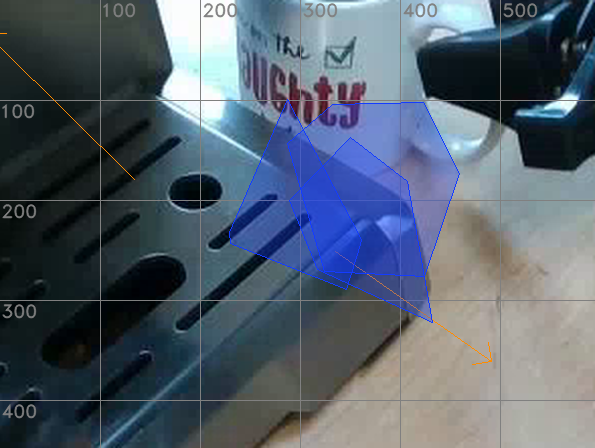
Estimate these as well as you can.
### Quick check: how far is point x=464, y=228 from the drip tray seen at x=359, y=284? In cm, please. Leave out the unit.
10.0

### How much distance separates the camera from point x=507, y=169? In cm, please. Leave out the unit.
53.1

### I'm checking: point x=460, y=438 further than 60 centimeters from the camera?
no

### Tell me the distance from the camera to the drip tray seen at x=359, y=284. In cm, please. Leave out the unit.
42.1

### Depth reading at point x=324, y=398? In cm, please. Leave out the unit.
43.1

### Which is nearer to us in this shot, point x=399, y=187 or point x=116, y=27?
point x=116, y=27

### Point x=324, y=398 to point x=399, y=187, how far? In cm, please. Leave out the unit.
12.6

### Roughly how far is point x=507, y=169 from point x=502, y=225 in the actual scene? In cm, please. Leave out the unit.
3.5

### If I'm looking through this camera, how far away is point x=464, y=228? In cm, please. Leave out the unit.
50.6

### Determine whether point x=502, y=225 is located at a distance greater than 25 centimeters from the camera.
yes

